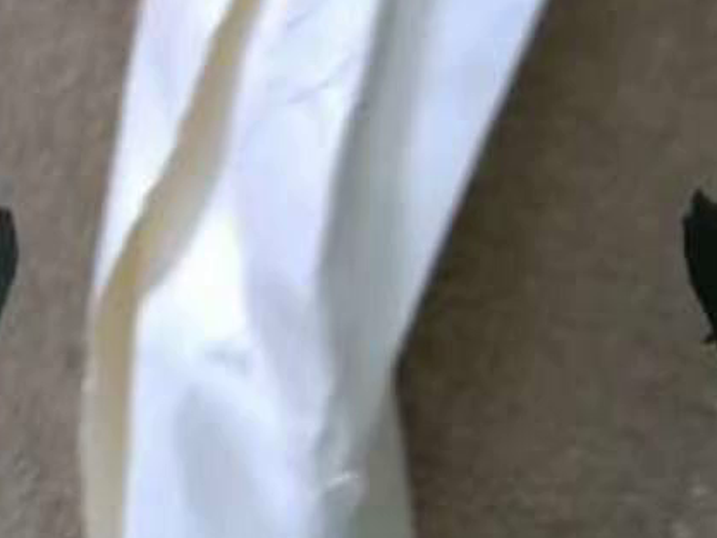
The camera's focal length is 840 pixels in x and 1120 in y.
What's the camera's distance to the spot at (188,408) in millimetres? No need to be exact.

129 millimetres.

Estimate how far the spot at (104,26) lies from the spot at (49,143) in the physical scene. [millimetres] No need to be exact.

29 millimetres.

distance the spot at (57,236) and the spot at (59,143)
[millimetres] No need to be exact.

19 millimetres.

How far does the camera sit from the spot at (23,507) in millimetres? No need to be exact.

226 millimetres.

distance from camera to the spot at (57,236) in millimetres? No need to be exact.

218 millimetres.

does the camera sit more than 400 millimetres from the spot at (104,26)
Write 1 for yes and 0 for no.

0

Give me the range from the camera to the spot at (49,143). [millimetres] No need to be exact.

218 millimetres.

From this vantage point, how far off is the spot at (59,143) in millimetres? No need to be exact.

216 millimetres.

